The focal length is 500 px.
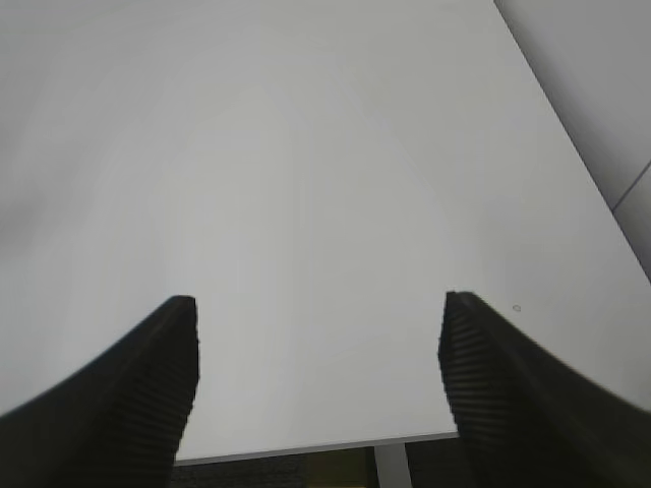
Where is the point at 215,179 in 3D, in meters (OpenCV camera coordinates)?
(-0.106, -0.043, 0.469)

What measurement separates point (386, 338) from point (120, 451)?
12.51 inches

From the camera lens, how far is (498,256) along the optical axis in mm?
430

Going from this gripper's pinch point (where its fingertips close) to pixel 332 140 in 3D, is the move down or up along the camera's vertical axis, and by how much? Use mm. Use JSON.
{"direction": "up", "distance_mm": 112}

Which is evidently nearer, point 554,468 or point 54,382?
point 554,468

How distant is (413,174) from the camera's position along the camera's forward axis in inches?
19.12

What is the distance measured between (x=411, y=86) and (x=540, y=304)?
0.28 meters

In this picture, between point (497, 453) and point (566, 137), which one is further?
point (566, 137)

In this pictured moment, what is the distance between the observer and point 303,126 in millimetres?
520

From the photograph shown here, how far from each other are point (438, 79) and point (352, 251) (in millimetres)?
264

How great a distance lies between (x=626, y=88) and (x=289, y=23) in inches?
15.25

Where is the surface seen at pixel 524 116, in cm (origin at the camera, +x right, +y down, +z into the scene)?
(21.2, -11.8, 54.2)

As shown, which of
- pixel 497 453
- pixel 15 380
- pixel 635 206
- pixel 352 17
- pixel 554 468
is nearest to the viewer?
pixel 554 468

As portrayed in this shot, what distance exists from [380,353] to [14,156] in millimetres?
384

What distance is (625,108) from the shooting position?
1.539 ft

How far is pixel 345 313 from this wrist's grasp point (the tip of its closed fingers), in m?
0.28

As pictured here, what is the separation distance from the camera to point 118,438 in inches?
3.02

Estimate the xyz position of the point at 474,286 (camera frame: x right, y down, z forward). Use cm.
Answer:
(12.0, 5.0, 41.2)

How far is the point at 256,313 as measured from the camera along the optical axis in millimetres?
388

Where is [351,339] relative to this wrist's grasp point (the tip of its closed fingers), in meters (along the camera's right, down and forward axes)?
(0.019, 0.061, 0.259)

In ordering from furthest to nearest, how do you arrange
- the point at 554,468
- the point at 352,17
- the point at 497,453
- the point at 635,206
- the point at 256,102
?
the point at 352,17, the point at 256,102, the point at 635,206, the point at 497,453, the point at 554,468

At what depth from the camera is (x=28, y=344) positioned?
0.37 meters

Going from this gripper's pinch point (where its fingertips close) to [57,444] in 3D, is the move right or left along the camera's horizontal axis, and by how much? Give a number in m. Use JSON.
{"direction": "left", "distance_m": 0.033}

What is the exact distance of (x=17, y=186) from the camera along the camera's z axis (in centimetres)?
45.3

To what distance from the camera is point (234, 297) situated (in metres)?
0.40

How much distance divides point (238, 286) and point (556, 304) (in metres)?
0.26

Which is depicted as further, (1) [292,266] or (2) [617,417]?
(1) [292,266]
